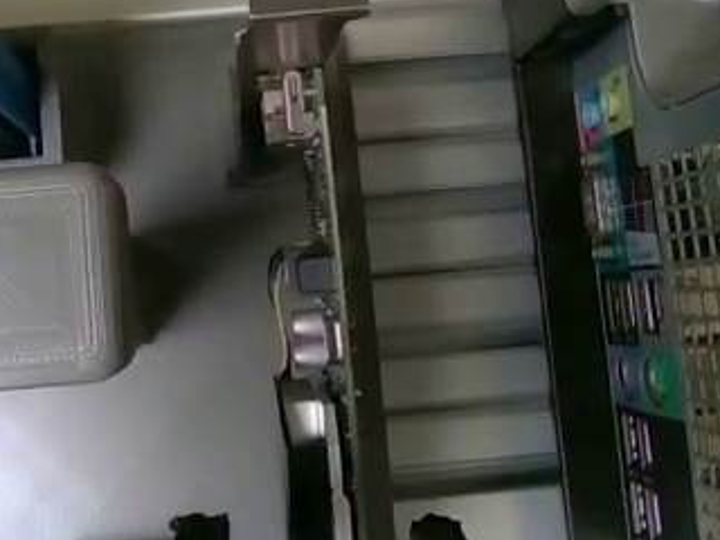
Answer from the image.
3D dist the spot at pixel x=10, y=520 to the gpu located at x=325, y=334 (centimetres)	12.5
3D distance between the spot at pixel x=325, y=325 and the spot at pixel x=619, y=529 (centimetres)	11.8
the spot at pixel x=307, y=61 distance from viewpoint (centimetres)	17.1
